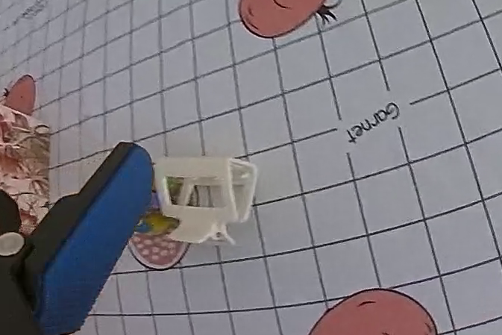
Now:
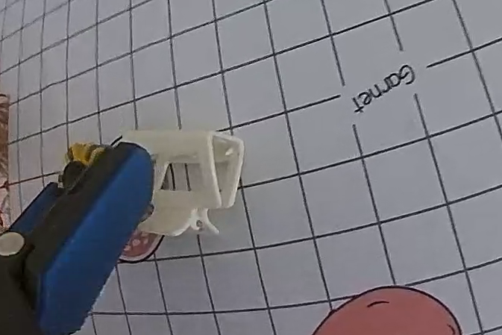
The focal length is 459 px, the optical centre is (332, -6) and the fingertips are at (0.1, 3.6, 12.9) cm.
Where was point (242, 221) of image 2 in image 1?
[255, 233]
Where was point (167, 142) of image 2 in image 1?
[192, 167]
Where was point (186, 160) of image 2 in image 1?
[208, 182]
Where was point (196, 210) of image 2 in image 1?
[216, 224]
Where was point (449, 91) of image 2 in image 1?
[427, 124]
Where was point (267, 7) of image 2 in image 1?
[277, 53]
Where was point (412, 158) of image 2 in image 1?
[396, 181]
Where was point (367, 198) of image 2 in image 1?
[358, 214]
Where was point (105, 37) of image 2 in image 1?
[138, 77]
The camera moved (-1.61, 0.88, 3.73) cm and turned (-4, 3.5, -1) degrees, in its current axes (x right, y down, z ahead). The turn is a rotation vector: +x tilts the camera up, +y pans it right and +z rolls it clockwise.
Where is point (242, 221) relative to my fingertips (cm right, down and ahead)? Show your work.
Same point in image 1: (255, 233)
Lens distortion: too large to triangulate
Depth by eye ≈ 18.6 cm
Right of the camera ≈ -4.0 cm
Down from the camera ≈ 10.2 cm
From the fingertips = (right, down, depth) - fingertips = (-4.0, 10.2, 18.6) - (0.1, 3.6, 12.9) = (-4.1, 6.6, 5.7) cm
Between the fingers? no
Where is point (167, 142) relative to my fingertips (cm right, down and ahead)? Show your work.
Same point in image 1: (192, 167)
Lens distortion: too large to triangulate
Depth by eye ≈ 18.4 cm
Right of the camera ≈ -7.2 cm
Down from the camera ≈ 6.5 cm
From the fingertips = (right, down, depth) - fingertips = (-7.2, 6.5, 18.4) - (0.1, 3.6, 12.9) = (-7.3, 2.9, 5.5) cm
Between the fingers? no
